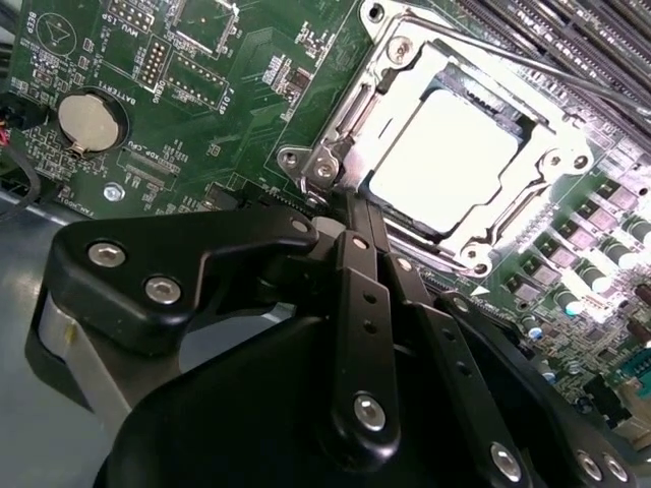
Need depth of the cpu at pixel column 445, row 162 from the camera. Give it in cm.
About 14.2 centimeters.
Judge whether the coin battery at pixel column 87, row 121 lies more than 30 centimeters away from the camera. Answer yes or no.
no
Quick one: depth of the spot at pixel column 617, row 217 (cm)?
Roughly 16.1 centimeters.
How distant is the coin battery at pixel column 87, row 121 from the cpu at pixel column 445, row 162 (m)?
They're about 0.124 meters apart.
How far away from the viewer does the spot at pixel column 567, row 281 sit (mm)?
Its depth is about 178 millimeters.
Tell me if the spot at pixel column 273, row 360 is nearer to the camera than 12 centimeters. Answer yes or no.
yes
